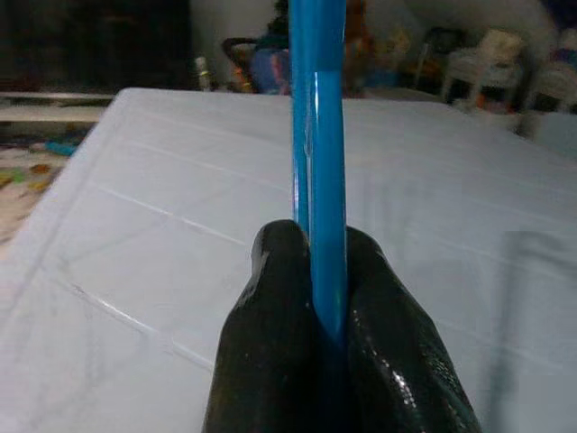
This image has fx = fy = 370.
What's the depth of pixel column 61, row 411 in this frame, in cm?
19.6 cm.
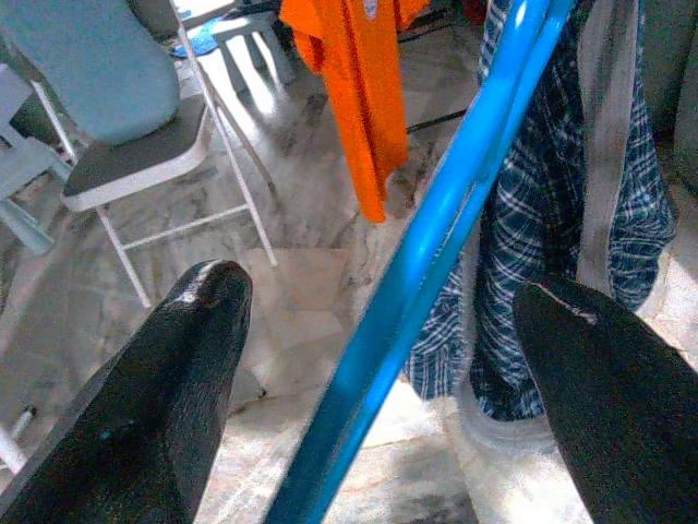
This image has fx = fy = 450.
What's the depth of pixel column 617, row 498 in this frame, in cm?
6.5 cm.
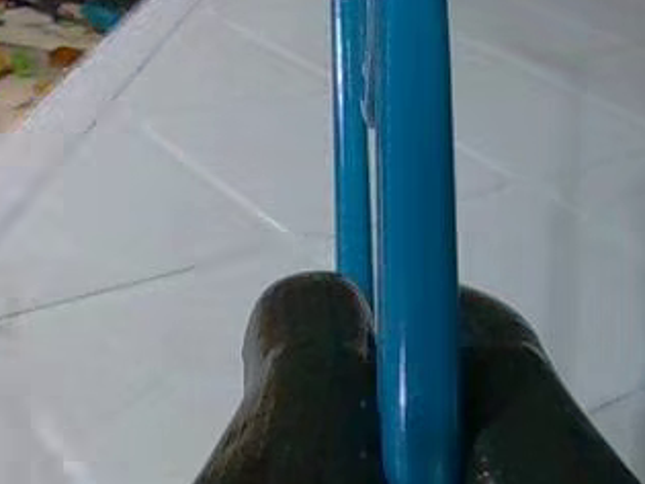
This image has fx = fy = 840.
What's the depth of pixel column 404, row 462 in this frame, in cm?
6.5 cm.
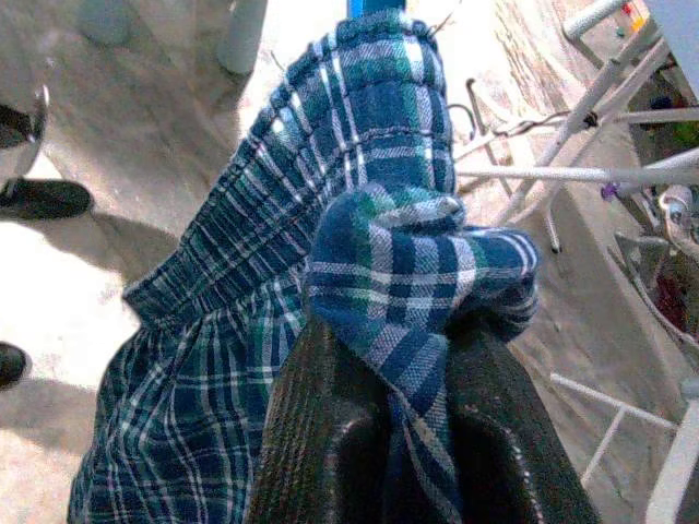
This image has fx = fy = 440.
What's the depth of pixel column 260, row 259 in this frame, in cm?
13.3 cm.
